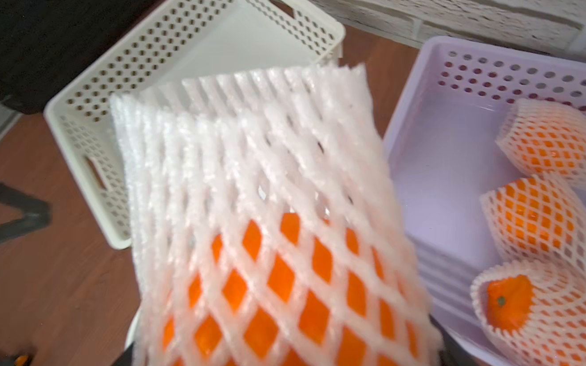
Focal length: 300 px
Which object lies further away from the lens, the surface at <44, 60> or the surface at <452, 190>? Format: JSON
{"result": "surface at <44, 60>"}

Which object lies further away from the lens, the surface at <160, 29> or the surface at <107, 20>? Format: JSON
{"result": "surface at <107, 20>"}

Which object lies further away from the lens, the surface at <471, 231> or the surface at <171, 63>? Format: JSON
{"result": "surface at <171, 63>"}

